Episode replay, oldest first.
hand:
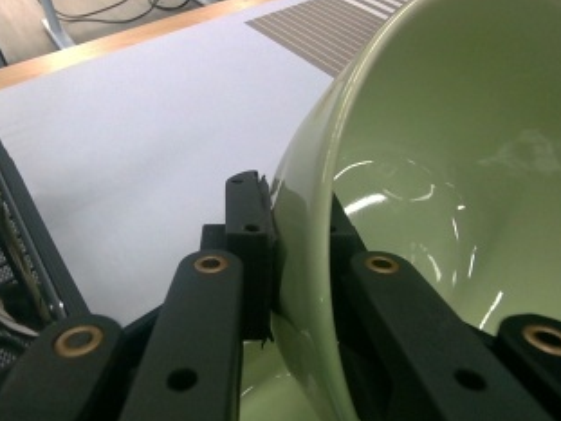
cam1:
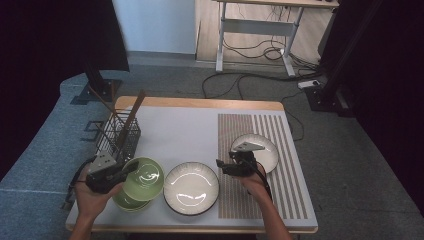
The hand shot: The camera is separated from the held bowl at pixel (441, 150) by 0.137 m.
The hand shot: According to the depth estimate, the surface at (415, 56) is 0.107 m from the camera.
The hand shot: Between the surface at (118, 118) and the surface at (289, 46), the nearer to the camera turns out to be the surface at (118, 118).
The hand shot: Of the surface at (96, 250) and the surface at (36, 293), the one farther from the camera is the surface at (96, 250).
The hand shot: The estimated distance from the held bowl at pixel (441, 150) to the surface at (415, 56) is 0.040 m.
